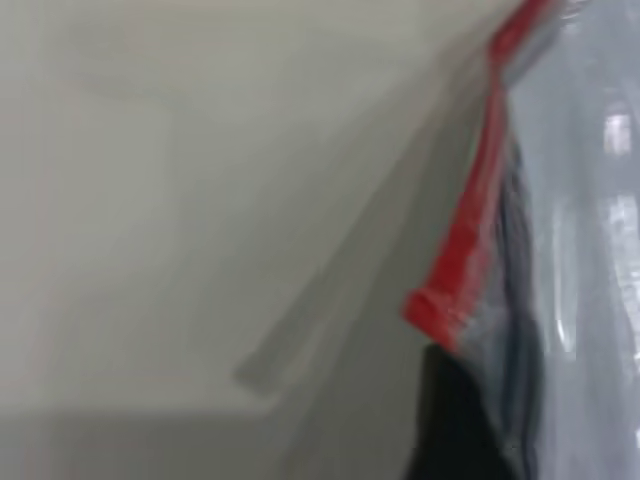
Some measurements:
(1) hey which is further back, the spot at pixel (x=166, y=408) or the spot at pixel (x=175, y=87)
Solution: The spot at pixel (x=175, y=87).
(2) hey which is further back, the spot at pixel (x=61, y=111) or the spot at pixel (x=242, y=56)
Solution: The spot at pixel (x=242, y=56).
